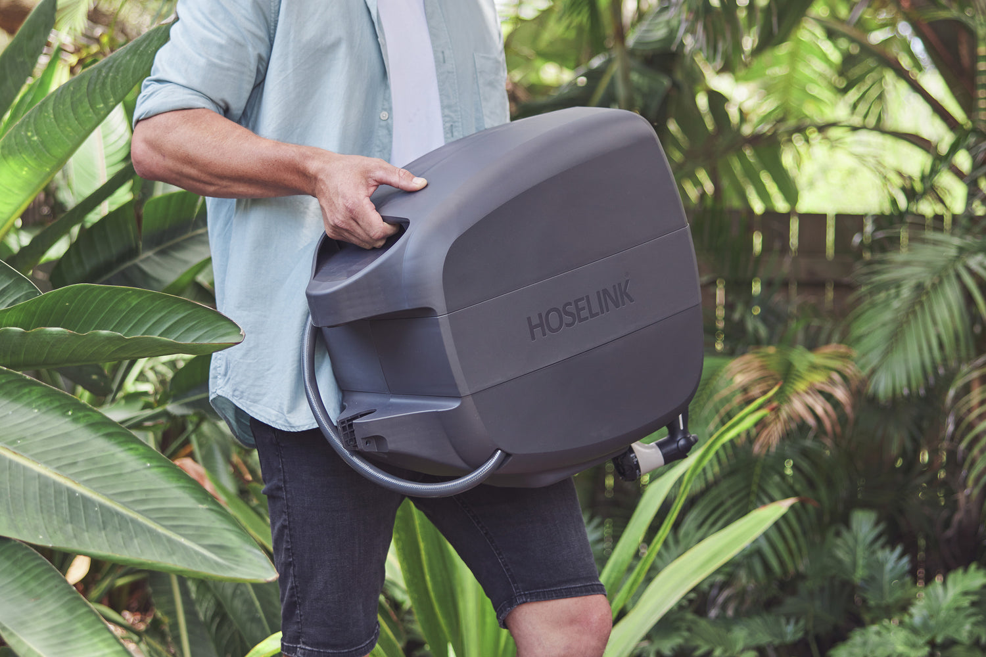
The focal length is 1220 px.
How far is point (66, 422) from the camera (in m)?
1.477
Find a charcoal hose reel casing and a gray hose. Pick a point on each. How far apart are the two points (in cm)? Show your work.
Charcoal hose reel casing: at (520, 305), depth ≈ 127.0 cm
Gray hose: at (367, 465), depth ≈ 130.9 cm
Gap across the image ≈ 23.5 cm
Depth gap = 130.9 - 127.0 = 3.9 cm
Distance = √(gap across the image² + depth gap²) = √(23.5² + 3.9²) = 23.8 cm
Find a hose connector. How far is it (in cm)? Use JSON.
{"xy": [656, 451], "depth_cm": 147.1}
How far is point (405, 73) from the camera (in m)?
1.428
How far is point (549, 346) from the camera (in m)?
1.290
